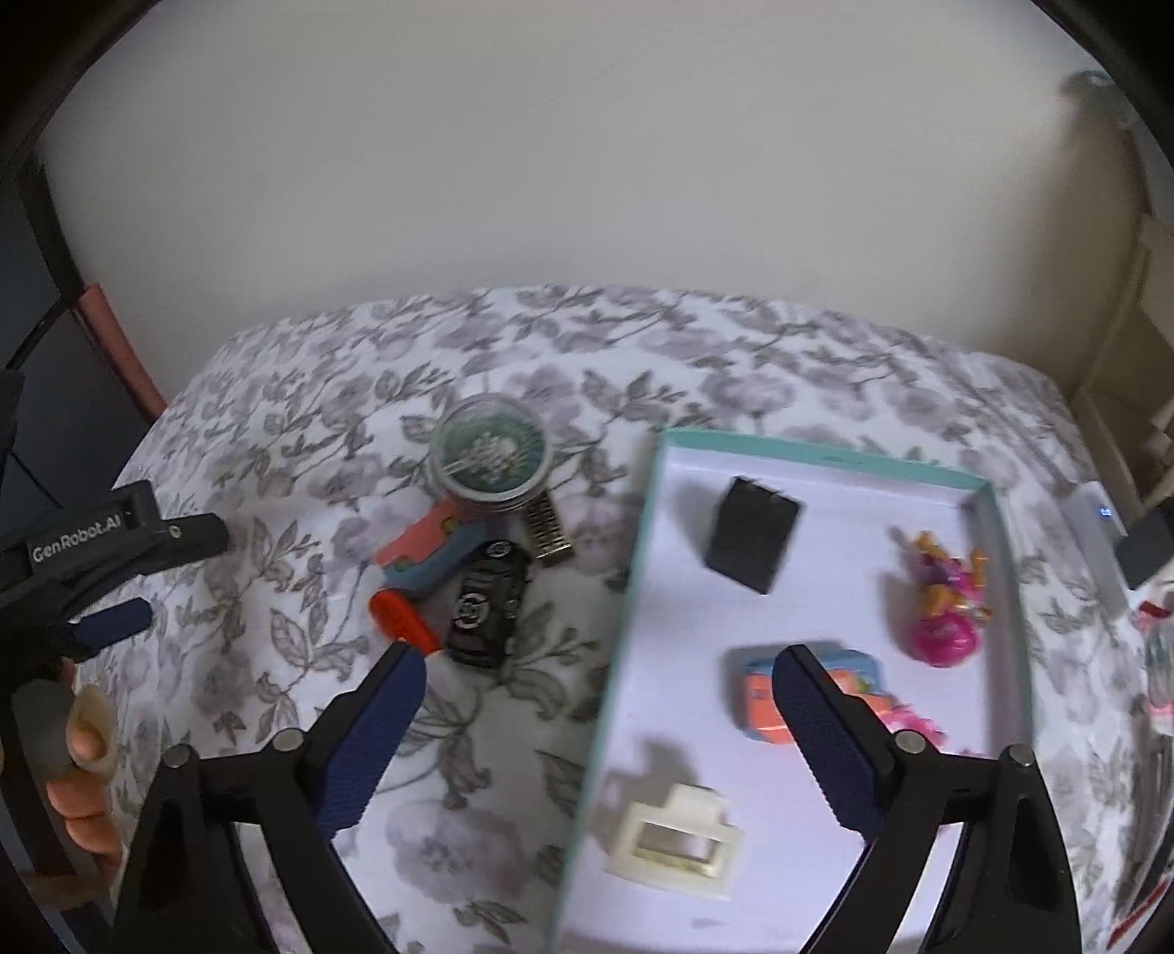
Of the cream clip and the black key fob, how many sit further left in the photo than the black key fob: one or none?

none

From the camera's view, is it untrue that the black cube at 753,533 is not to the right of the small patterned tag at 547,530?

yes

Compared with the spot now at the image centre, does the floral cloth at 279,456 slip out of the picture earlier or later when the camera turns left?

later

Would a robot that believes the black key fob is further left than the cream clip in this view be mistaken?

no

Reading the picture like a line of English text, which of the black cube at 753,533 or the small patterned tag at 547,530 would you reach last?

the black cube

